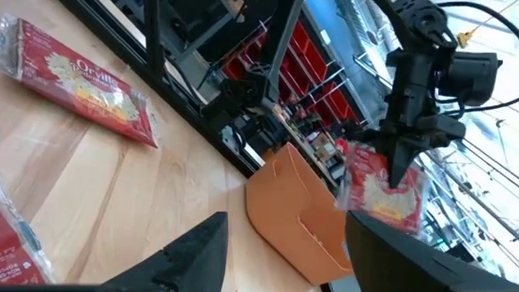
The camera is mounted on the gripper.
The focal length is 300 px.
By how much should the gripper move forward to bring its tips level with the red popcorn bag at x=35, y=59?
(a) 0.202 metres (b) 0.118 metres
a
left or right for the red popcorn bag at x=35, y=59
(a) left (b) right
a
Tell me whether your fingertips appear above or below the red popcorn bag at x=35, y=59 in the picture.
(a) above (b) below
b
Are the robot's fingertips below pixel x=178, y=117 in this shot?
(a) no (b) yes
b
